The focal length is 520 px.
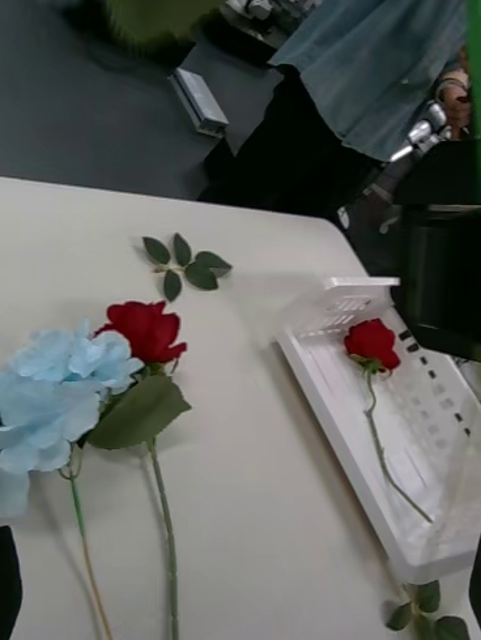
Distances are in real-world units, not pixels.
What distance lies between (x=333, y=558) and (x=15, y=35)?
7.292 feet

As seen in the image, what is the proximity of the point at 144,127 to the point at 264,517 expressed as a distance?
2075 millimetres

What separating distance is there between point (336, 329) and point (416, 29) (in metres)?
0.76

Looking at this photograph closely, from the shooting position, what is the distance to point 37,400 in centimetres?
34.4

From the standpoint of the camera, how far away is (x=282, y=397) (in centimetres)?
67.2

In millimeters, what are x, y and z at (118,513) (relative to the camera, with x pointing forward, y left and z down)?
(444, 103, 164)

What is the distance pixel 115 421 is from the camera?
447 mm

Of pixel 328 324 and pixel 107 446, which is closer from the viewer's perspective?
pixel 107 446

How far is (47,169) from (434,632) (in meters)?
1.66

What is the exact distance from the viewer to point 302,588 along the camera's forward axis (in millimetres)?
529

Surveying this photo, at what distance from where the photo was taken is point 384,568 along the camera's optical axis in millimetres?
624

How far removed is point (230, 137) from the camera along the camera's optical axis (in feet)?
7.89

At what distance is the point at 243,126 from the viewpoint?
9.817 feet

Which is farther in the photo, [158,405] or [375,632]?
[375,632]

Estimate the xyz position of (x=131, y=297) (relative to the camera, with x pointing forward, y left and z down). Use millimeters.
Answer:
(587, 124, -27)

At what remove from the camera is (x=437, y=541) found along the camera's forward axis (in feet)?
2.12

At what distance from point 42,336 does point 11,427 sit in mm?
72

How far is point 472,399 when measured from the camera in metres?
0.79

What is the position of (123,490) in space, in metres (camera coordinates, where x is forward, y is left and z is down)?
(0.459, 0.102, 0.149)

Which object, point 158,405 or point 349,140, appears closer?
point 158,405

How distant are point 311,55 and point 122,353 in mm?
1026

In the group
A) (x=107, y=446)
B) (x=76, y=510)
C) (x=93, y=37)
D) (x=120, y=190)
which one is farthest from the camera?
(x=93, y=37)

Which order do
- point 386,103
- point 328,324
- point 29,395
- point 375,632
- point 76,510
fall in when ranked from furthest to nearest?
point 386,103 → point 328,324 → point 375,632 → point 76,510 → point 29,395
